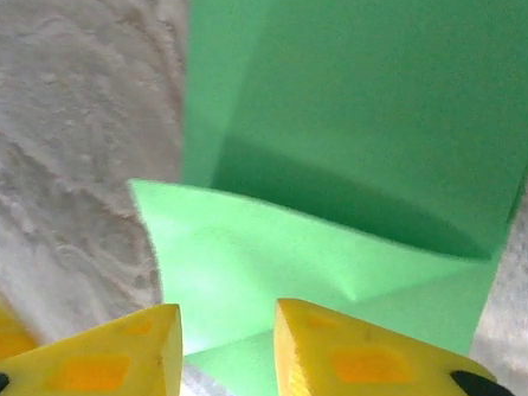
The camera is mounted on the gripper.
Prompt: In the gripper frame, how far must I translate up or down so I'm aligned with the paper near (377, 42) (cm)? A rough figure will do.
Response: 5 cm up

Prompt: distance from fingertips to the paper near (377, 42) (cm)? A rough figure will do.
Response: 7 cm

